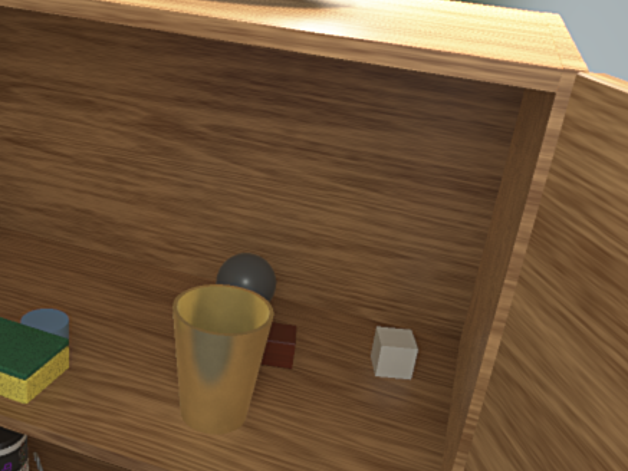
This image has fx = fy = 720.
How much further from the camera does the cube at column 394, row 352 appear to be than the cup at column 219, row 358?
Answer:
12.6 centimetres
How much further from the camera does pixel column 214, row 361 appear to be than pixel column 500, row 338?
Answer:
10.0 centimetres
How much further from the camera does pixel column 344, row 308 appear to be than pixel column 569, row 425?
Answer:
37.8 centimetres
How much further from the camera does pixel column 145, row 464 appear to be than pixel column 598, row 338?
Answer:
16.9 centimetres
How much further from the camera does the ball at column 249, row 274 appear to be than pixel column 395, row 441?
Answer:
10.7 centimetres
Straight-line distance, the ball at column 249, row 274 to the cup at column 219, row 358?
Answer:
17.4 centimetres
